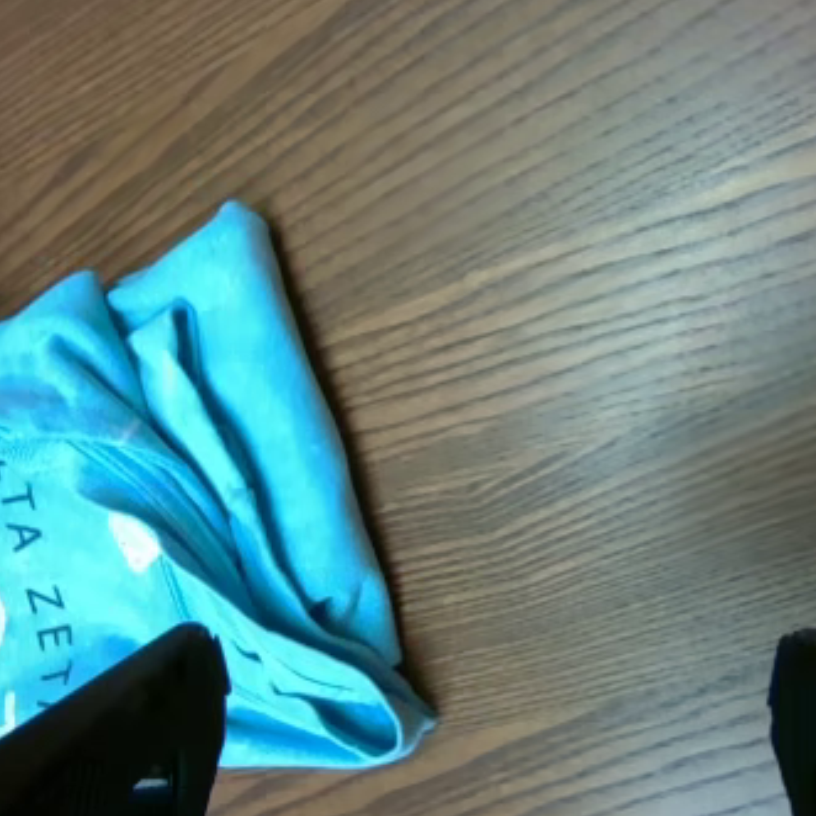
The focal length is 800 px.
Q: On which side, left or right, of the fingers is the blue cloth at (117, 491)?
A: left
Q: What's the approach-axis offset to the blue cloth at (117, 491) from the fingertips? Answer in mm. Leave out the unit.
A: 181
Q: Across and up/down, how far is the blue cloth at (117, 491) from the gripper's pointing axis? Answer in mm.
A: 143 left, 92 down
